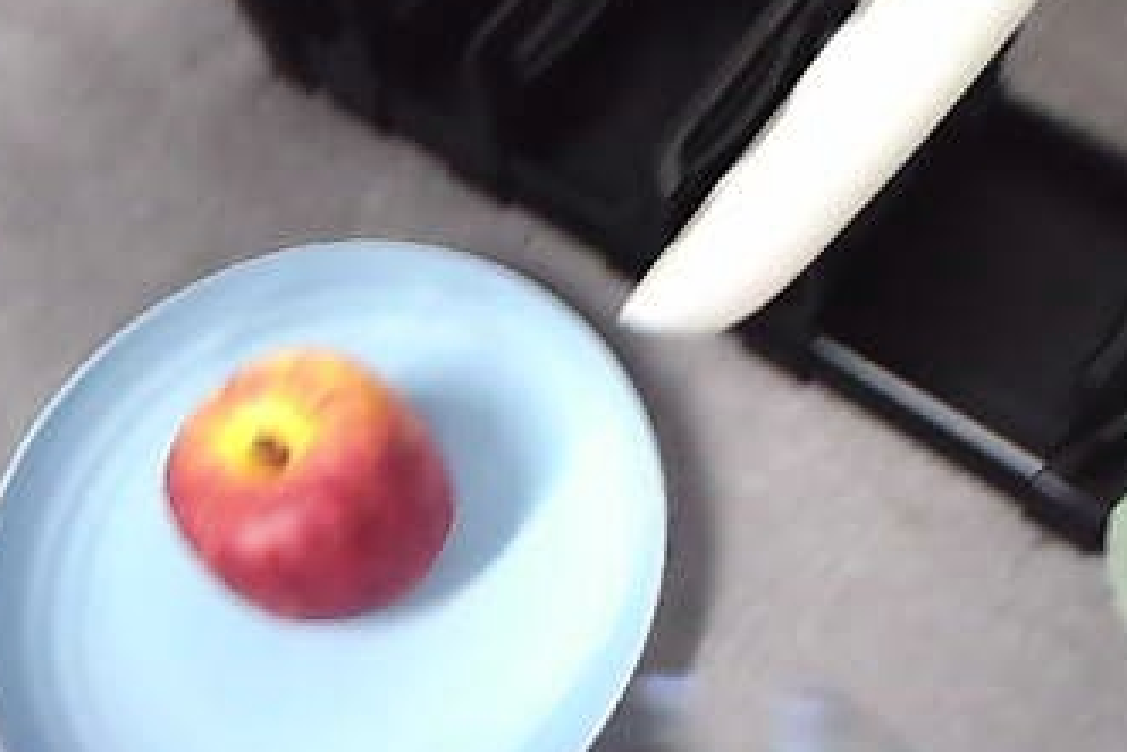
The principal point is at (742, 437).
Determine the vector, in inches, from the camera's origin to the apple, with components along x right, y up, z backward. [-4.3, -0.5, -15.4]
